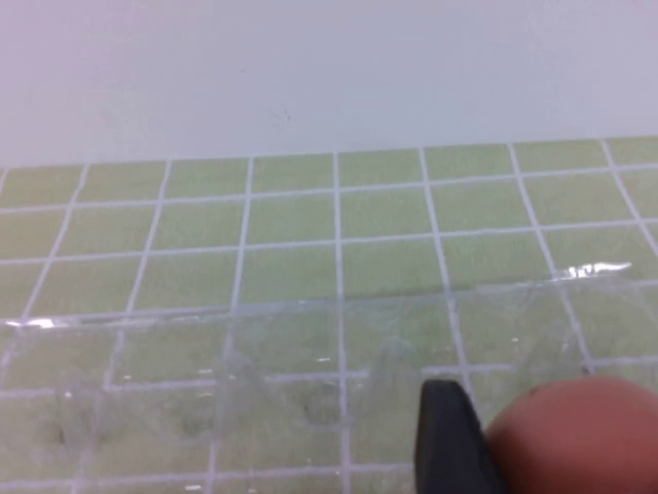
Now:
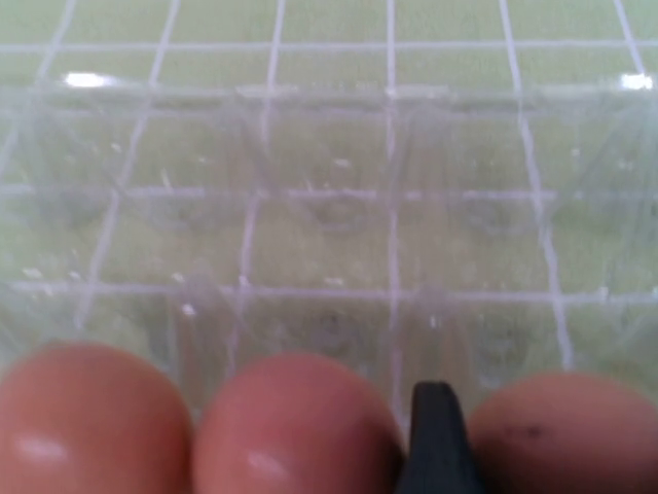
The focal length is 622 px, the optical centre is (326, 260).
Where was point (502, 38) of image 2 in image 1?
[429, 230]
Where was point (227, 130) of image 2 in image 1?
[201, 326]
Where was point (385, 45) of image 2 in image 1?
[333, 241]
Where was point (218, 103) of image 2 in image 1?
[193, 302]
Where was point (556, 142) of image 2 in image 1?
[479, 321]
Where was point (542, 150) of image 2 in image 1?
[468, 329]
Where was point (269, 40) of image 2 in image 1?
[237, 244]
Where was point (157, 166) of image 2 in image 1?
[141, 364]
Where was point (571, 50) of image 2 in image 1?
[487, 238]
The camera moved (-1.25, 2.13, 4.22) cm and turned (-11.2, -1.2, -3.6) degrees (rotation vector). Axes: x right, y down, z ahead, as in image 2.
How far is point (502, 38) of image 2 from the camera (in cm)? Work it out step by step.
Match in image 1: (429, 230)
Lens distortion: small
With the camera's turn undone = (429, 230) rotated by (11.2, 1.2, 3.6) degrees = (451, 112)
Shift in y = 112 − 38 = 74 px
Pixels from centre = 112 − 260 = -148 px
Depth = (focal length × move down − pixels from centre × move ahead) ÷ shift = (622 × 2.13 − (-148) × 4.22) ÷ 74 = (1324.86 − (-624.56)) ÷ 74 = 1949.42 ÷ 74 = 26.3 cm
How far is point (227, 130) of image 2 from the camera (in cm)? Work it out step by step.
Match in image 1: (201, 326)
Lens distortion: small
With the camera's turn undone = (201, 326) rotated by (11.2, 1.2, 3.6) degrees = (215, 197)
Shift in y = 197 − 130 = 67 px
Pixels from centre = 197 − 260 = -63 px
Depth = (focal length × move down − pixels from centre × move ahead) ÷ shift = (622 × 2.13 − (-63) × 4.22) ÷ 67 = (1324.86 − (-265.86)) ÷ 67 = 1590.72 ÷ 67 = 23.7 cm
